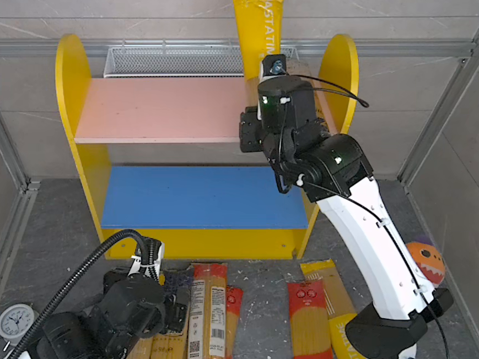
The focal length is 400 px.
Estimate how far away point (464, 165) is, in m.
1.027
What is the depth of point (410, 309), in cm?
49.0
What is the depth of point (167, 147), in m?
1.165
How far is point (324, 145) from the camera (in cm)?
50.6
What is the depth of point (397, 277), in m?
0.494
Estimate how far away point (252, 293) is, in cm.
98.6
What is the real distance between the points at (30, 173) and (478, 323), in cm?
130.7
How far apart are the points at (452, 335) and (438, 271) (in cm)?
15.1
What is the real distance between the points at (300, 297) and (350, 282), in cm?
15.7
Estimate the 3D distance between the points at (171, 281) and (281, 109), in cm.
55.7
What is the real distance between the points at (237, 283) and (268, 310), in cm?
10.2
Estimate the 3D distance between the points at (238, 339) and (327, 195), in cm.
52.1
